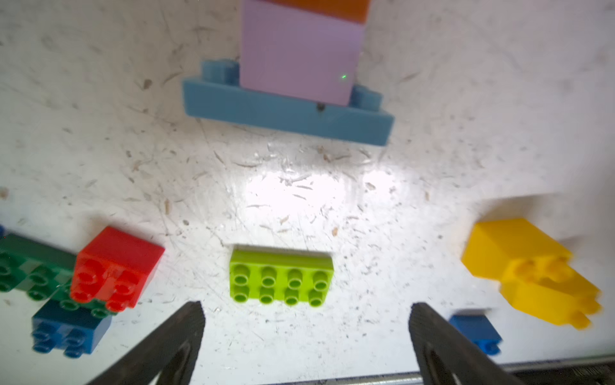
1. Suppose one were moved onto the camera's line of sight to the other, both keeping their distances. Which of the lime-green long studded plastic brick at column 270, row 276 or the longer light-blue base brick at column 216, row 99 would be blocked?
The lime-green long studded plastic brick
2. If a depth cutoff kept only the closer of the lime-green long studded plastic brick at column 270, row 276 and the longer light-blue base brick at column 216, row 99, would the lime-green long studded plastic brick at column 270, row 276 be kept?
No
